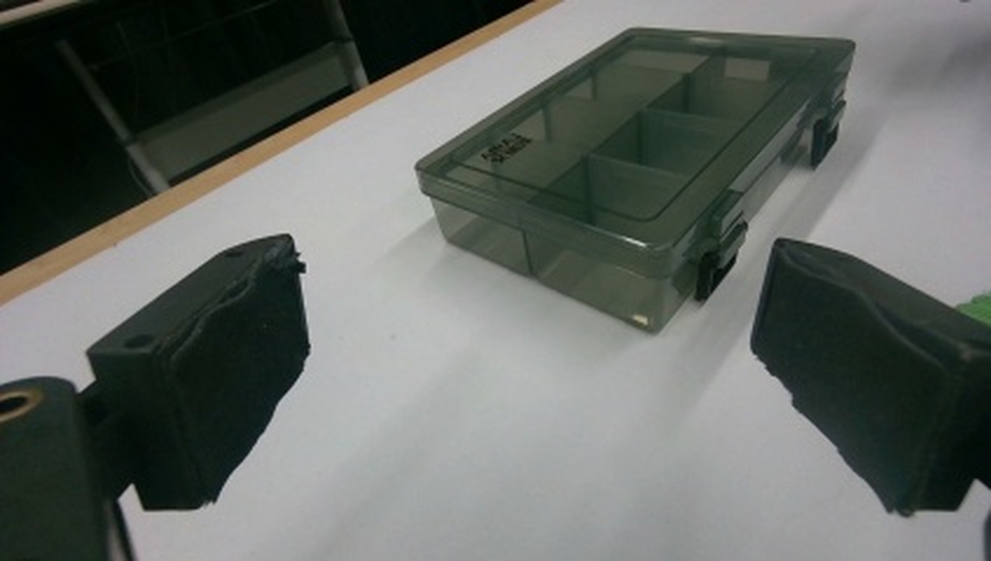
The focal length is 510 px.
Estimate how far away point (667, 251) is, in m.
0.168
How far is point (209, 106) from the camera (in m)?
1.535
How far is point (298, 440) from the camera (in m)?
0.191
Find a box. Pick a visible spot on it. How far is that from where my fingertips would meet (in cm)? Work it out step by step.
Where the fingertips would meet: at (541, 309), depth ≈ 11.2 cm
Box: at (604, 185), depth ≈ 20.9 cm
Ahead = object depth - fingertip depth = 20.9 - 11.2 = 9.7 cm
Right of the fingertips ≈ 3.5 cm
Down from the fingertips ≈ -4.5 cm
Straight-line distance = √(ahead² + right² + down²) = √(9.7² + 3.5² + (-4.5)²) = 11.3 cm
